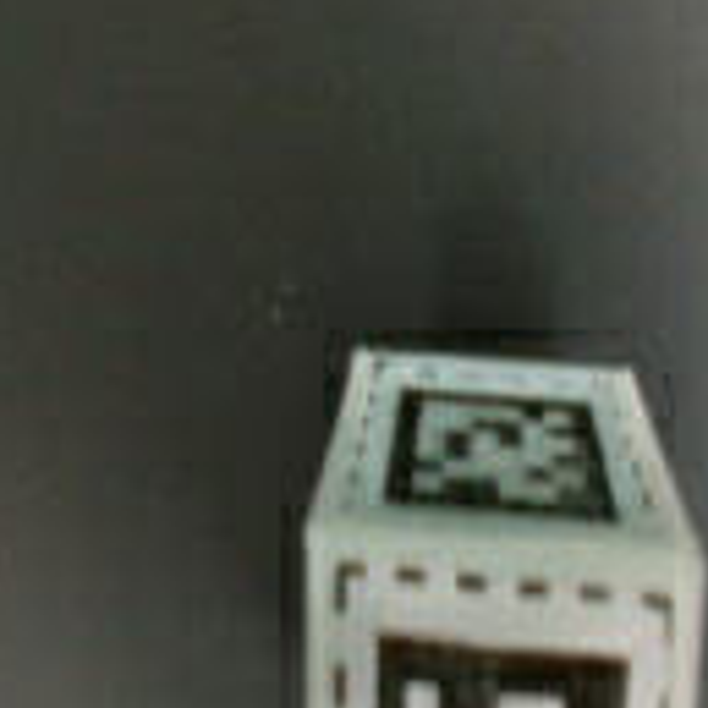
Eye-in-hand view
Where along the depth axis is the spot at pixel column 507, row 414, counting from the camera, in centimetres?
The spot at pixel column 507, row 414 is at a depth of 8.0 cm.
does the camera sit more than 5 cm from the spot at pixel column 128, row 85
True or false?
True
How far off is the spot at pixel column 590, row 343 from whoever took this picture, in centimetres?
Looking through the camera, the spot at pixel column 590, row 343 is about 10.0 cm away.
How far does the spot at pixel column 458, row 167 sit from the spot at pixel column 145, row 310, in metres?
Measured in 3D, the distance from the spot at pixel column 145, row 310 to the spot at pixel column 458, row 167 is 0.039 m.
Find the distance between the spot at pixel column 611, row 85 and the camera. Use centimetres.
The range from the camera to the spot at pixel column 611, row 85 is 9.6 cm.
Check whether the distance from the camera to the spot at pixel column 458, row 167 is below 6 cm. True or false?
False
